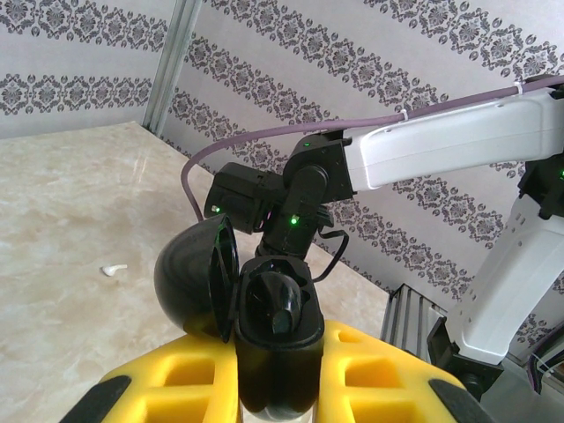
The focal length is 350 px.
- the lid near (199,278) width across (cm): 2.1
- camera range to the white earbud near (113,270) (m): 0.455
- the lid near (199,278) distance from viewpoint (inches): 2.8
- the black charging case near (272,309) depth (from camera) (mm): 73
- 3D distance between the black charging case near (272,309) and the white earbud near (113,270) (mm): 441
